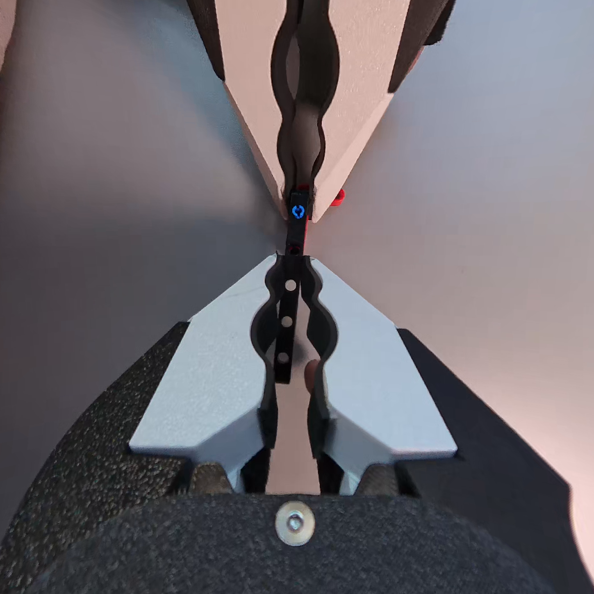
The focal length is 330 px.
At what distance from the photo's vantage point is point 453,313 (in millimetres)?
166

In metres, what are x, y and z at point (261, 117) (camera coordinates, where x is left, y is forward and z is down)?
(0.014, 0.127, -0.070)

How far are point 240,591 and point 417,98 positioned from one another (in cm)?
20.3

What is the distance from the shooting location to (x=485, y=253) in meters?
0.167

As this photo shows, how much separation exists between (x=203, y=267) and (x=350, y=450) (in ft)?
0.405

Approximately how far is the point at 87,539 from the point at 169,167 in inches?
6.40

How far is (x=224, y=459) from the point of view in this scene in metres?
0.067

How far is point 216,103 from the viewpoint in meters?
0.171

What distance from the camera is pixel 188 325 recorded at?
0.312 feet

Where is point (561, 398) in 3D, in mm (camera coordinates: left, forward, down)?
(-131, 164, 50)

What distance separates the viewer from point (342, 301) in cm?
10.6

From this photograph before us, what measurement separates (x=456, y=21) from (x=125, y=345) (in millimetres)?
240

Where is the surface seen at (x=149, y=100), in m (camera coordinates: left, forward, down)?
(0.077, 0.171, -0.103)

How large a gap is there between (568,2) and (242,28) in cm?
18.4

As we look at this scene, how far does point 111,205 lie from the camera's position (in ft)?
0.556

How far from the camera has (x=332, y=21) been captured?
0.104 m

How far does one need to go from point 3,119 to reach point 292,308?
18.2cm

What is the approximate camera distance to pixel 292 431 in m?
0.165
